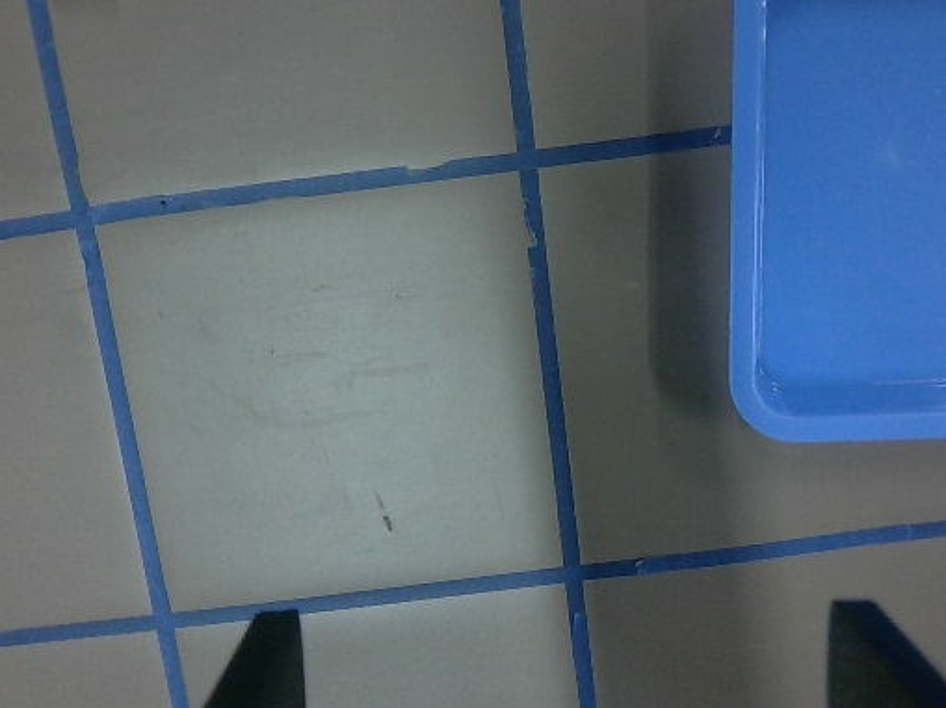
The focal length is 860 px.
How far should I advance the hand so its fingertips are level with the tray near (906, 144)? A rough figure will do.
0.31 m
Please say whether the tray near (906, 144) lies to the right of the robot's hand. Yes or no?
yes
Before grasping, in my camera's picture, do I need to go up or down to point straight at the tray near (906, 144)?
up
